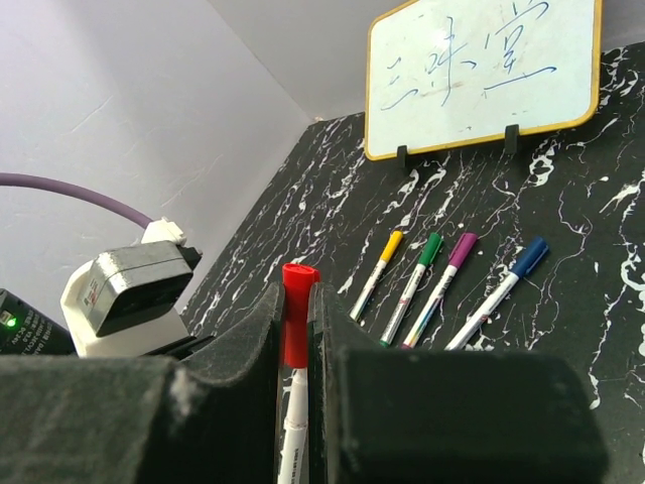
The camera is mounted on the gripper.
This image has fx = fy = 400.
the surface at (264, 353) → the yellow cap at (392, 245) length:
40.2 centimeters
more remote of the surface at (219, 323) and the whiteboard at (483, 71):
the surface at (219, 323)
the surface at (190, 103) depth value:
76.6 centimeters
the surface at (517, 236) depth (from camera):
38.0 centimeters
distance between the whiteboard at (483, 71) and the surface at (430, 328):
30.2 centimeters
